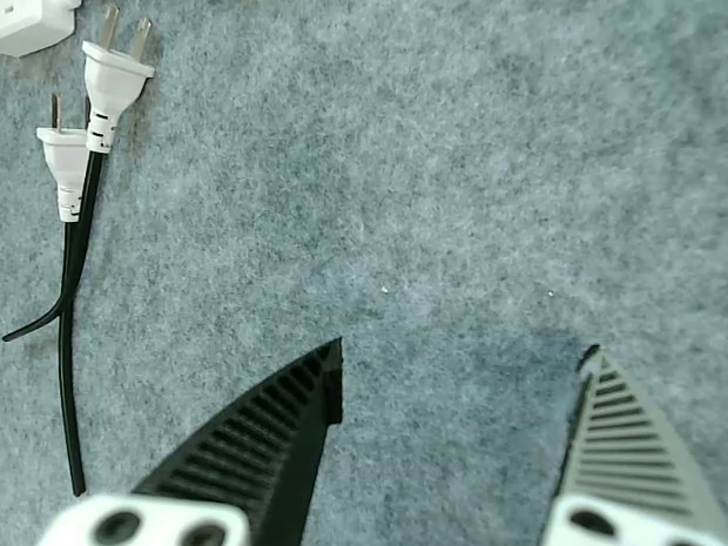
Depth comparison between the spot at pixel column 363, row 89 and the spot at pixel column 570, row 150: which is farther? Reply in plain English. Of the spot at pixel column 363, row 89 and the spot at pixel column 570, row 150, the one sitting further away is the spot at pixel column 363, row 89.
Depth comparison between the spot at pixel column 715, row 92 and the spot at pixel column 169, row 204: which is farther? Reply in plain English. Of the spot at pixel column 715, row 92 and the spot at pixel column 169, row 204, the one sitting further away is the spot at pixel column 169, row 204.
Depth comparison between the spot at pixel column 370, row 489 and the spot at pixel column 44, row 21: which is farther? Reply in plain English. Of the spot at pixel column 370, row 489 and the spot at pixel column 44, row 21, the one sitting further away is the spot at pixel column 44, row 21.
